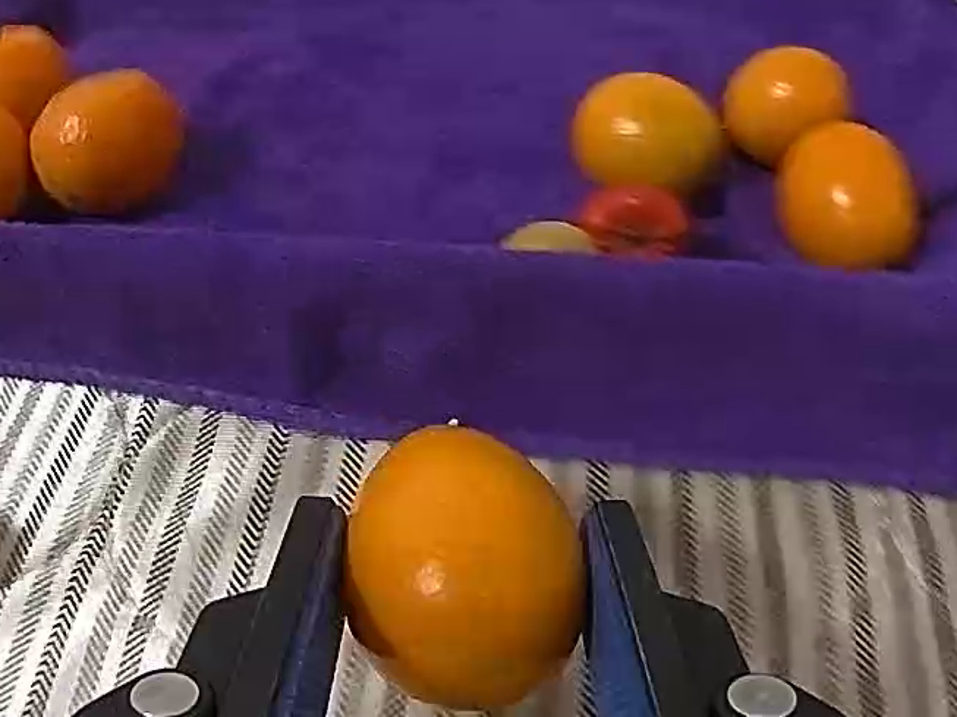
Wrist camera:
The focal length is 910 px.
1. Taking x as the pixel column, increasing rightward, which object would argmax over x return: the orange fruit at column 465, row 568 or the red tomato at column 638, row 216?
the red tomato
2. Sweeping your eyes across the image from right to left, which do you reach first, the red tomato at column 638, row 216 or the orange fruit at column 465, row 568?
the red tomato
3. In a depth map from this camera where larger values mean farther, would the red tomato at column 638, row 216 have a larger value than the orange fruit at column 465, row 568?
yes
